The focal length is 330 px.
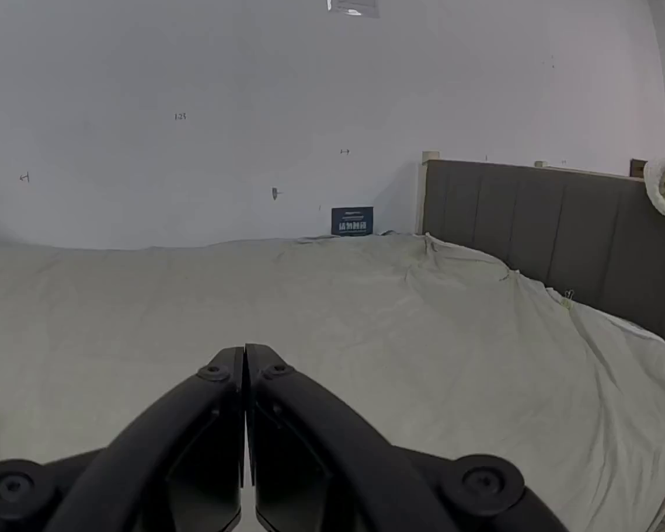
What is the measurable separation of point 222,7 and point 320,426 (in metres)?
1.296

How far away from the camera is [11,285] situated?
0.559m

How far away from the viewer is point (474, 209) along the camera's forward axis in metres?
0.991

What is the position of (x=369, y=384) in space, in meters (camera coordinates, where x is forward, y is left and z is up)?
(0.480, -0.059, -0.175)

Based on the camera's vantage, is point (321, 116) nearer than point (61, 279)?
No

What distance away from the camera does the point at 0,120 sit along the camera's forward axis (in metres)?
0.711

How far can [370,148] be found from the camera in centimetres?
123.6

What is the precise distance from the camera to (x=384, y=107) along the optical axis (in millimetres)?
1204

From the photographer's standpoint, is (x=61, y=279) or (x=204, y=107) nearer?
(x=61, y=279)

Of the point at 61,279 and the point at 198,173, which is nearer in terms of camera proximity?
the point at 61,279

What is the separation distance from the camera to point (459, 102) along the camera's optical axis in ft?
4.274

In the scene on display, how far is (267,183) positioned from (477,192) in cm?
71.8

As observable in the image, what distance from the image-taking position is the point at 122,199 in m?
0.990

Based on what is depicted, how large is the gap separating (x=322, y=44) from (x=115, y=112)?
811 millimetres

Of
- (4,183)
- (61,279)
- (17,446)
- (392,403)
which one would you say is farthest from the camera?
(4,183)

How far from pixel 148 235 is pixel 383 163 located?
3.087 feet

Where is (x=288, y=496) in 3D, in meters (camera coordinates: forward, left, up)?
(0.083, 0.008, -0.068)

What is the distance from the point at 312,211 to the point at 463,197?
54.9 centimetres

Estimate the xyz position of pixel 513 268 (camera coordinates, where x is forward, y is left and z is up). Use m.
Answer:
(0.841, -0.496, -0.026)

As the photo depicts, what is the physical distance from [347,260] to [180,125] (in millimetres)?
727

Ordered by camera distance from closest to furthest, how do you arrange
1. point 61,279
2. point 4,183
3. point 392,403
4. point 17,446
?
point 17,446 < point 392,403 < point 61,279 < point 4,183

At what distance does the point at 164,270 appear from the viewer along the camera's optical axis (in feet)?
2.737

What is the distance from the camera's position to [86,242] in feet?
3.242
